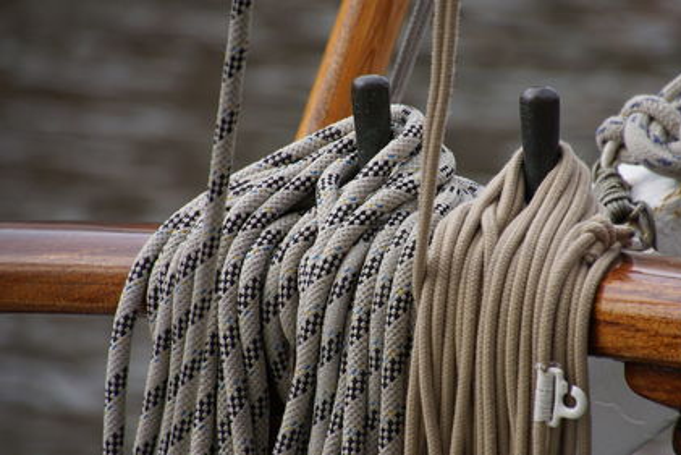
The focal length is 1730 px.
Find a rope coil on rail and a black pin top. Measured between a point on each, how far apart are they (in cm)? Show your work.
Rope coil on rail: at (285, 301), depth ≈ 129.7 cm
Black pin top: at (539, 135), depth ≈ 126.0 cm
Gap across the image ≈ 22.4 cm
Depth gap = 129.7 − 126.0 = 3.7 cm
Distance = √(gap across the image² + depth gap²) = √(22.4² + 3.7²) = 22.7 cm
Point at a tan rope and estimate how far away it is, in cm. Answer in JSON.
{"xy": [508, 314], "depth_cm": 120.8}
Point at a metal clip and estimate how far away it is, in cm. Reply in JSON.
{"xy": [555, 397], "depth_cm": 119.2}
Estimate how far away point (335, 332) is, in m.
1.274
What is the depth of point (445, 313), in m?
1.228
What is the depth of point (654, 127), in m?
1.653
